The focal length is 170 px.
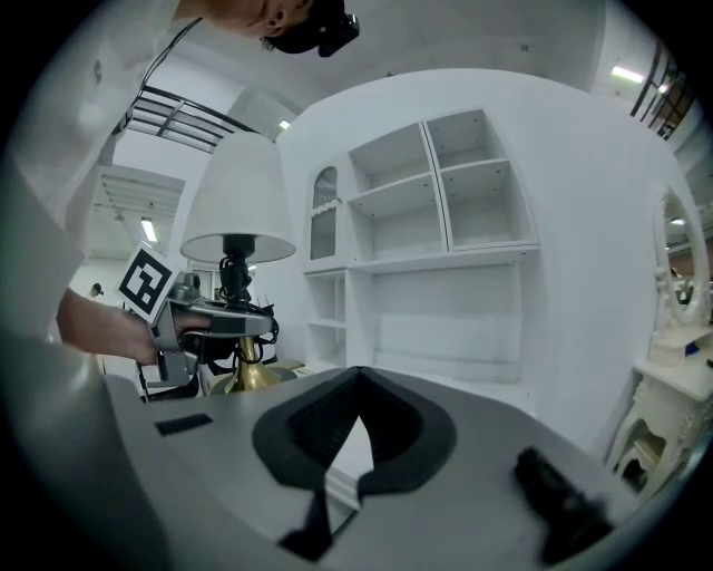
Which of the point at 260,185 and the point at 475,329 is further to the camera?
the point at 475,329

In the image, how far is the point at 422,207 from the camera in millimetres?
791

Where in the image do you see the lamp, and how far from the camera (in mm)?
(236, 202), 146 mm

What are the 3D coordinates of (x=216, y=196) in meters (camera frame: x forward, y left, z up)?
(0.138, 0.152, 0.093)

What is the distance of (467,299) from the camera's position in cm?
66.8

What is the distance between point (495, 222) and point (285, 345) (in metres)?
1.685

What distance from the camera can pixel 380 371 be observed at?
100mm

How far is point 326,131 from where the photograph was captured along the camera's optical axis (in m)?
1.292

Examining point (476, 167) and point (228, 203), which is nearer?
point (228, 203)

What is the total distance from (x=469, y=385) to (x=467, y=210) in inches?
30.75

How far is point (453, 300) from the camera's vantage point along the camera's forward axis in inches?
27.62

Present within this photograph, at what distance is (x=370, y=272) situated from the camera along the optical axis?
86.1 cm

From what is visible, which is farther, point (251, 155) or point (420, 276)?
point (420, 276)

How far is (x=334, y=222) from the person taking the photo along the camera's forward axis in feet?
2.567

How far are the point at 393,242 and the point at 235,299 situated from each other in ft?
2.636

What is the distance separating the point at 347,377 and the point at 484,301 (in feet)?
2.512

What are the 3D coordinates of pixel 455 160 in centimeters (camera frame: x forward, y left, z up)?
(70.4, -51.6, 65.3)

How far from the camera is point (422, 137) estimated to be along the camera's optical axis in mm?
564
